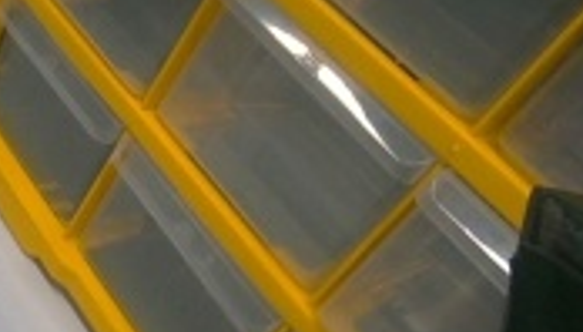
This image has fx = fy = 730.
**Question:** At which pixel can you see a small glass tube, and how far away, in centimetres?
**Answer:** The camera can't see the small glass tube from here.

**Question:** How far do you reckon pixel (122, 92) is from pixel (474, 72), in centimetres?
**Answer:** ~16.4 cm

